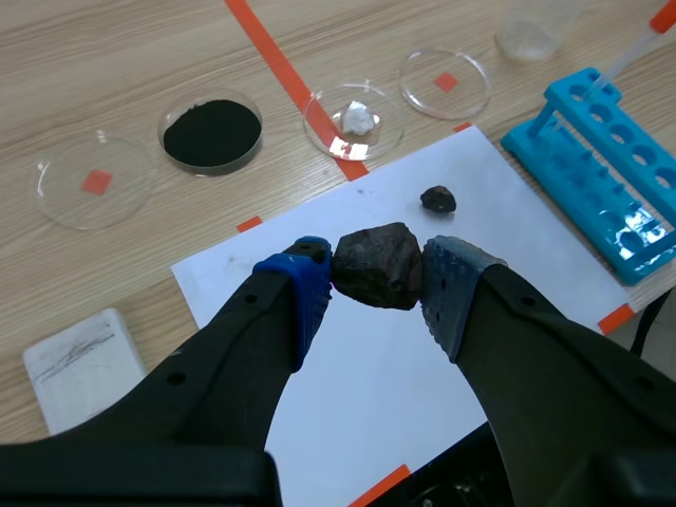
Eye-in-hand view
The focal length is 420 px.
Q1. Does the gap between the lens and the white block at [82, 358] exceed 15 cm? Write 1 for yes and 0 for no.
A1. 1

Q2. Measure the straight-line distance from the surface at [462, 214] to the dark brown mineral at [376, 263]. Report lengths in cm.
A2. 23.4 cm

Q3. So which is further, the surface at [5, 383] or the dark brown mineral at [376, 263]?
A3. the surface at [5, 383]

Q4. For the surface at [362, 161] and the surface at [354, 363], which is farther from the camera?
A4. the surface at [362, 161]

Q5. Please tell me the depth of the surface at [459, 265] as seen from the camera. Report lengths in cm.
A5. 11.8 cm

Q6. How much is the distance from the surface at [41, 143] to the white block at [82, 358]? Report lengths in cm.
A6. 20.4 cm

